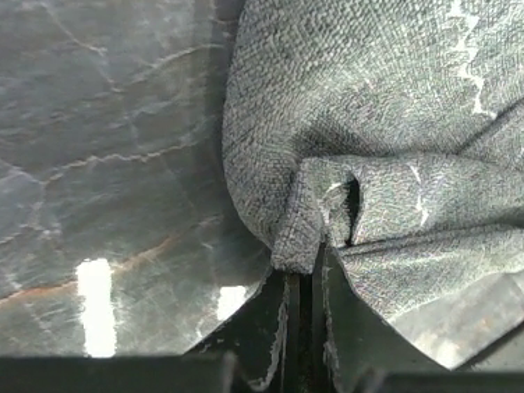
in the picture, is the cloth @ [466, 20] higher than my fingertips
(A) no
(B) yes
(B) yes
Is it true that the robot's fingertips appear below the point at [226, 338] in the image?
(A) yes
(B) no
(B) no
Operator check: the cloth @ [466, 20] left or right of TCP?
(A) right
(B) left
(A) right
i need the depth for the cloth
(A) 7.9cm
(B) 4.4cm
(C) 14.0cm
(C) 14.0cm
